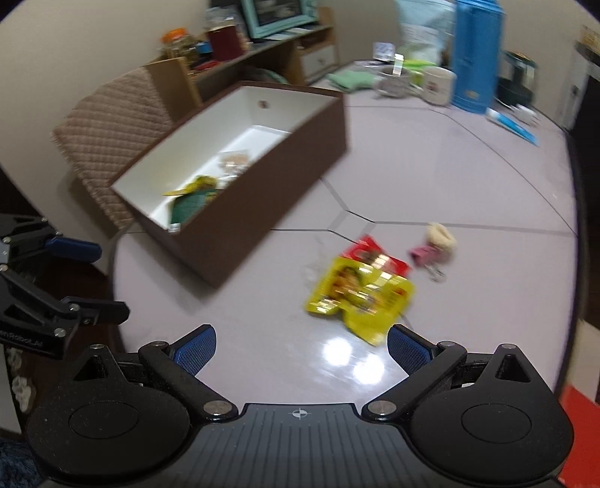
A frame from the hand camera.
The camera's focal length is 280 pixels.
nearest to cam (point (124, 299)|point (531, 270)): point (531, 270)
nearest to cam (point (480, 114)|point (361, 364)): point (361, 364)
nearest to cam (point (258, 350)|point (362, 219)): point (258, 350)
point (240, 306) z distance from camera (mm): 343
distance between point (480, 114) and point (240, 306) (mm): 689
